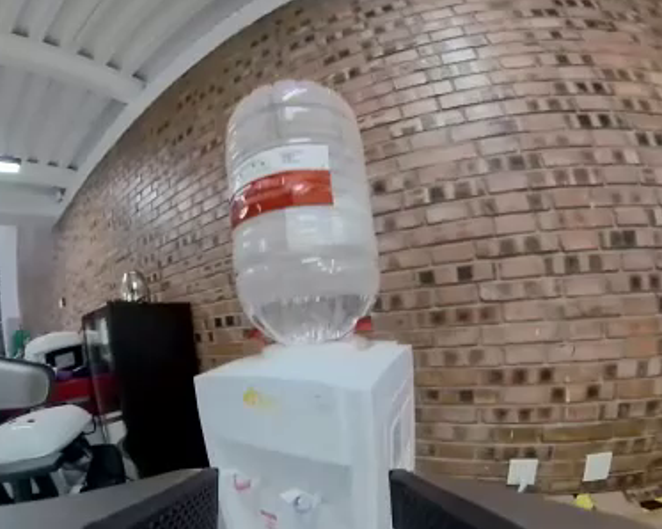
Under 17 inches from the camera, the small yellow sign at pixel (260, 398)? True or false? True
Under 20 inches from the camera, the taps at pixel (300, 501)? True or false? True
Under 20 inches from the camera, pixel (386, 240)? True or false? False
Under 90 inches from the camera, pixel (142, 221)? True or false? True
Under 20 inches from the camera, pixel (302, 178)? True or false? True
